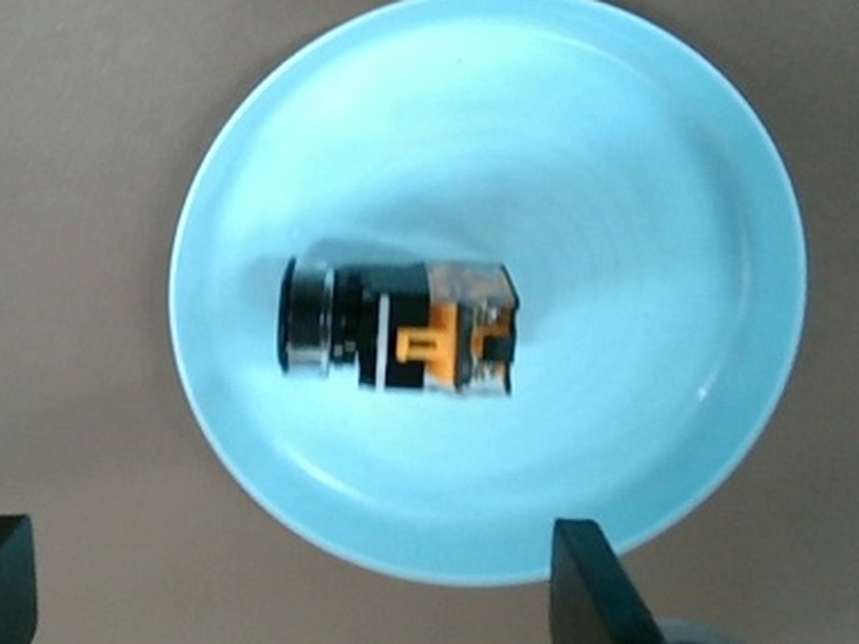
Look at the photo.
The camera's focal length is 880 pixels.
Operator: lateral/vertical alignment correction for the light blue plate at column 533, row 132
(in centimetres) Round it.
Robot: right 6 centimeters and up 8 centimeters
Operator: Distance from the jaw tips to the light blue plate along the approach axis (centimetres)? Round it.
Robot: approximately 10 centimeters
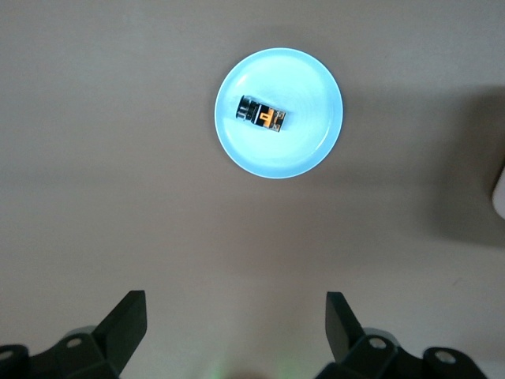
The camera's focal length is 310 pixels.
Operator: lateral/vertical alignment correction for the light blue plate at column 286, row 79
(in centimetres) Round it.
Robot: right 6 centimeters and up 20 centimeters
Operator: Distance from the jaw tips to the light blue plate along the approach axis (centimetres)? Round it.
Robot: approximately 29 centimeters
